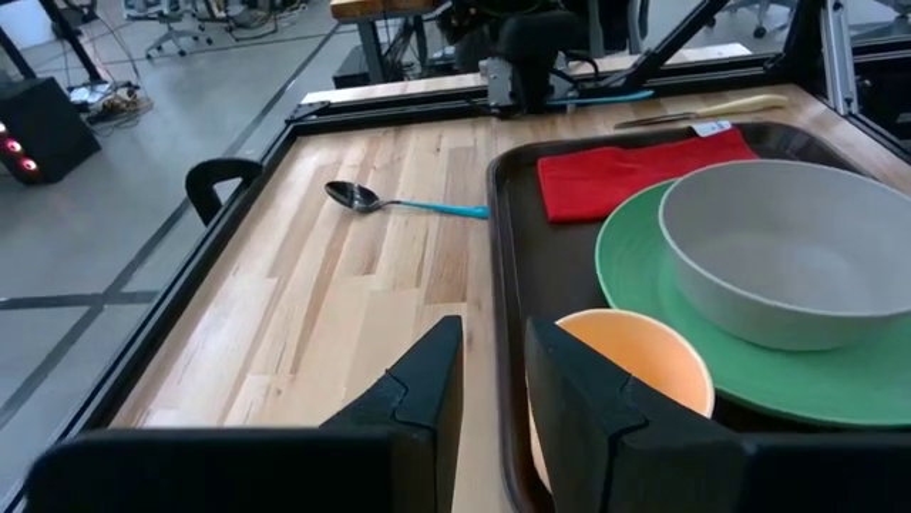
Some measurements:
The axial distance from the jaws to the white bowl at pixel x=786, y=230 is 27 centimetres.
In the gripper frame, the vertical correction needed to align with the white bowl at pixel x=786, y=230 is 5 centimetres down.
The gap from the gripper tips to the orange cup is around 17 centimetres.
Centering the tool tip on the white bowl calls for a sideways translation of 26 centimetres right.
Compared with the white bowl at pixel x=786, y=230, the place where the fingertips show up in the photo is lower.
